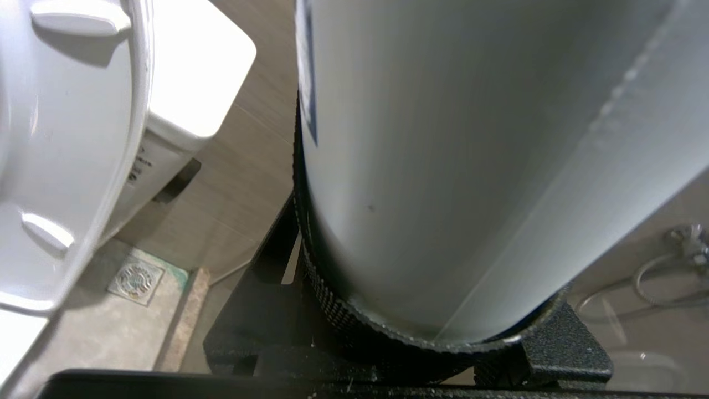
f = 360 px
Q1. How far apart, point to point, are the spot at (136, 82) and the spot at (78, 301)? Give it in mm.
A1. Roughly 820 millimetres.

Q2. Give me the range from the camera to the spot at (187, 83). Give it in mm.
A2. Roughly 267 millimetres.

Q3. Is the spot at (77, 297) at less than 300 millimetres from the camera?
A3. No.

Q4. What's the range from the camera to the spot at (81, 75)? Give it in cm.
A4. Roughly 21.3 centimetres.

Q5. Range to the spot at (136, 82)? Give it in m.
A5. Roughly 0.218 metres.

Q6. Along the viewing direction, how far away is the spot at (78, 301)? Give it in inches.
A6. Roughly 31.5 inches.

